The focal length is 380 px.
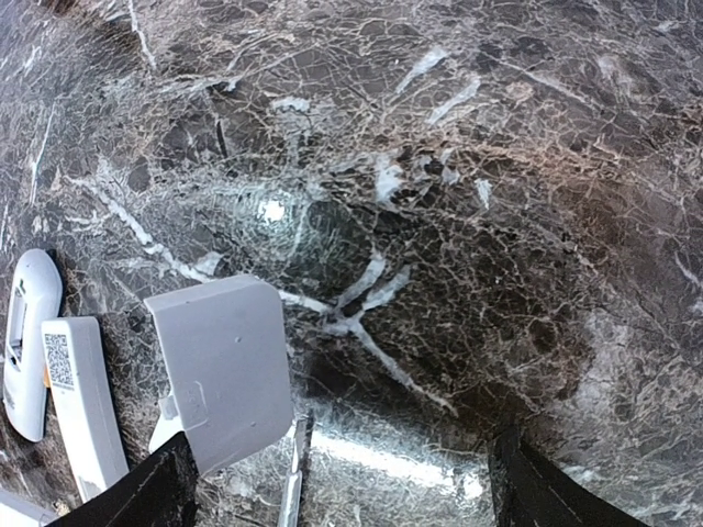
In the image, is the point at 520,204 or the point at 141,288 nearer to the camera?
the point at 520,204

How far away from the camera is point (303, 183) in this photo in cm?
12.7

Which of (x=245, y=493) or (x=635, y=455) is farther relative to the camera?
(x=245, y=493)

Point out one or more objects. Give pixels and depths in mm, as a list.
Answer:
- white cover plate (220, 368): 92 mm

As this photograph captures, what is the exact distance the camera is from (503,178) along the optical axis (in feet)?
0.348

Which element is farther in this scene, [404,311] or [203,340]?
[404,311]

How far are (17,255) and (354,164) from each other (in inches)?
9.89

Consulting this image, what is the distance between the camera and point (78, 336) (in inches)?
5.81

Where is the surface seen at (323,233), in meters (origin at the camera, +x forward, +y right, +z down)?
(0.125, -0.006, -0.010)

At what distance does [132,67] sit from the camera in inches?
6.25

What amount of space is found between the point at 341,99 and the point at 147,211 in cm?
9.7

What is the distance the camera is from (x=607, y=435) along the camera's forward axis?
94mm

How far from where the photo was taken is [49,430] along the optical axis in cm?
19.2

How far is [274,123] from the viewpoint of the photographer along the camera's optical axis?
0.131 metres

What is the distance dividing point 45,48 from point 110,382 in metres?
0.261

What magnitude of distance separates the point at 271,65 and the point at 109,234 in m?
0.111

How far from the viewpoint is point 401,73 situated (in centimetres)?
11.6

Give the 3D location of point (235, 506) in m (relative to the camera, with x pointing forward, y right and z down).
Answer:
(0.139, -0.047, 0.108)
